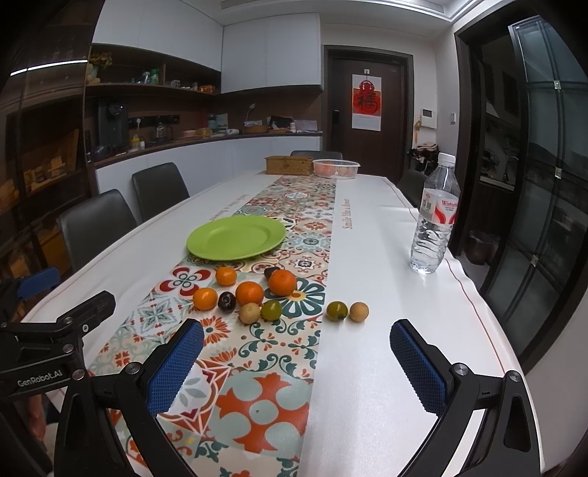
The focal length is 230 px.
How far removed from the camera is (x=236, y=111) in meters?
2.108

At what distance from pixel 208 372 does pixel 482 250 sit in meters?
2.264

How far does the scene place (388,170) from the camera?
2.352 metres

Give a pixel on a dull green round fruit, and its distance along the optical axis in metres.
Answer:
[271,310], 0.278 metres

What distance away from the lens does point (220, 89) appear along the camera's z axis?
177.0 centimetres

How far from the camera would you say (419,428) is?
0.148 m

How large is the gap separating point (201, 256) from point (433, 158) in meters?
2.215

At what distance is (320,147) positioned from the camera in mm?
1995

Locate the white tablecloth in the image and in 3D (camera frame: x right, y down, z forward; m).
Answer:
(371,257), at (0.146, 0.009, 0.432)

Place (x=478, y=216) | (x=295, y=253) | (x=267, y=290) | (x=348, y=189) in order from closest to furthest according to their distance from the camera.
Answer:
(x=267, y=290), (x=295, y=253), (x=348, y=189), (x=478, y=216)

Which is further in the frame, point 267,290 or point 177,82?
point 177,82

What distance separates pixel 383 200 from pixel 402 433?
785mm

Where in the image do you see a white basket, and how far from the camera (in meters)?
(335, 168), 1.094 meters

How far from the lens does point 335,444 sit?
14.6cm

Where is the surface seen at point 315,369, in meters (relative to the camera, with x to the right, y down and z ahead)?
(0.019, 0.128, 0.224)

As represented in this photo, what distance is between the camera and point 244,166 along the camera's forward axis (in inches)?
84.89

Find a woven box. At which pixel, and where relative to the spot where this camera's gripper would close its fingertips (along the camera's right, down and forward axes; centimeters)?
(289, 165), offset (-4.4, -51.0, 104.2)

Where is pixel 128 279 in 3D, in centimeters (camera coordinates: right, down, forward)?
(-33.4, 5.4, 35.4)

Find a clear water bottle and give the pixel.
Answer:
(436, 217)

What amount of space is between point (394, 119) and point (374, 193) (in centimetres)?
187.4

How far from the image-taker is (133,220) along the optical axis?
2.804 ft

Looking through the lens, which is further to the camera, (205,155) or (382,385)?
(205,155)
